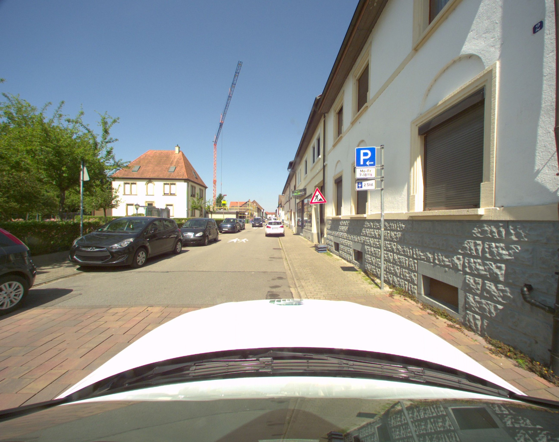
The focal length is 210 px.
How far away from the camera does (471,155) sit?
290cm

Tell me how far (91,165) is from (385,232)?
10.9 meters

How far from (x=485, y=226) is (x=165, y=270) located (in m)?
7.14

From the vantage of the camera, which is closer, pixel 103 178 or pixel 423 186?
pixel 423 186

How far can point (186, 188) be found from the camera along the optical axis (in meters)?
34.5

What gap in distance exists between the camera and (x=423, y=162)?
3.84 m

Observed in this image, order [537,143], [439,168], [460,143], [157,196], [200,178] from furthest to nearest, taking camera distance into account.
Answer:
1. [200,178]
2. [157,196]
3. [439,168]
4. [460,143]
5. [537,143]

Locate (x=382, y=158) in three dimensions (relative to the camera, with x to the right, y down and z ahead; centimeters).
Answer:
(210, -128, 443)

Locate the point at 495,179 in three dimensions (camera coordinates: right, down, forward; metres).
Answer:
(2.53, -0.48, 2.49)

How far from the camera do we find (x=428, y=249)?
347cm

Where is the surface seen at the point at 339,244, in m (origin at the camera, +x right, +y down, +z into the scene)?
(2.17, 0.94, 8.05)

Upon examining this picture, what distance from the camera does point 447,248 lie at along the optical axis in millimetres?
3104

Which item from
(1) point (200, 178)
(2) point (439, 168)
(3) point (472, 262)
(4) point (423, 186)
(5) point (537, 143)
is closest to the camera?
(5) point (537, 143)

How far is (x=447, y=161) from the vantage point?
3.31 metres

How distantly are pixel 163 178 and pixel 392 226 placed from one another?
122 ft

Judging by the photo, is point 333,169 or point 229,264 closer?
point 229,264

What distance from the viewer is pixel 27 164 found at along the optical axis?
289 inches

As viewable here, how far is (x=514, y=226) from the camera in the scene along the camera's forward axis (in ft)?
7.38

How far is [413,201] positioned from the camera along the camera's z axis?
3.95m

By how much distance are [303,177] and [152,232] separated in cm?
1355

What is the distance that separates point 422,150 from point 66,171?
10960 mm

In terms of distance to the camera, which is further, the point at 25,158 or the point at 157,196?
the point at 157,196

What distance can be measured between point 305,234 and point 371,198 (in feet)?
38.1
